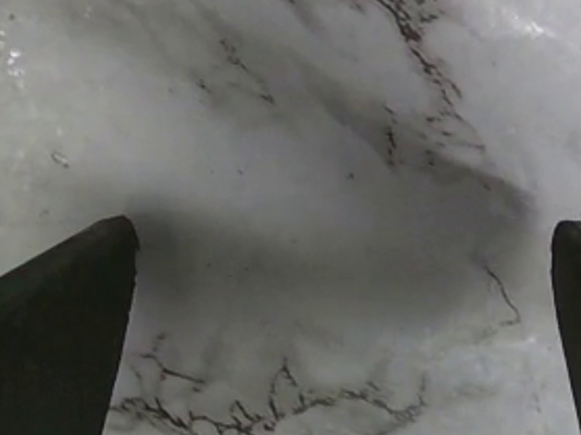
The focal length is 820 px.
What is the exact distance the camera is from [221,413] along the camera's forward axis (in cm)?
17.0

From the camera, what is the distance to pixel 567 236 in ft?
0.448

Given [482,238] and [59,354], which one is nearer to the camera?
[59,354]

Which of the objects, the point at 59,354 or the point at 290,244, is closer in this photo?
the point at 59,354

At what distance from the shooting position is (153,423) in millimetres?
171

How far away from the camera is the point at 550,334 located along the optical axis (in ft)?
0.542

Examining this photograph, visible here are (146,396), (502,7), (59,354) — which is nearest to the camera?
(59,354)

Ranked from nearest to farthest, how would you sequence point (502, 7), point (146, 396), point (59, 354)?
point (59, 354), point (502, 7), point (146, 396)

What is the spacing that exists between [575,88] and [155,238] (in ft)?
0.279

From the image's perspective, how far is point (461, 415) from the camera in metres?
0.171

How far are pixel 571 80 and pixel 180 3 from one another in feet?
0.243

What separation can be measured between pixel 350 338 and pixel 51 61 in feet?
0.253

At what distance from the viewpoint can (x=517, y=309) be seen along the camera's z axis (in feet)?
0.536

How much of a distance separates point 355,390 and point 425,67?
67mm

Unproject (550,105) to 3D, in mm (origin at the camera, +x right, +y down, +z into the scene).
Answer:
(50, -21, 151)

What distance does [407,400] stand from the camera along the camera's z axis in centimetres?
17.0

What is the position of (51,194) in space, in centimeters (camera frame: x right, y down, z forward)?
(-4.4, -0.5, 15.6)

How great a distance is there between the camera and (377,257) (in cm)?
16.0

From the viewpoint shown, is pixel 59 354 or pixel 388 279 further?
pixel 388 279

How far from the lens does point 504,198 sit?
15.7 centimetres

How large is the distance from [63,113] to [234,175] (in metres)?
0.033

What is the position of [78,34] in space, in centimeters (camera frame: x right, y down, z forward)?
(-3.8, -3.3, 14.7)
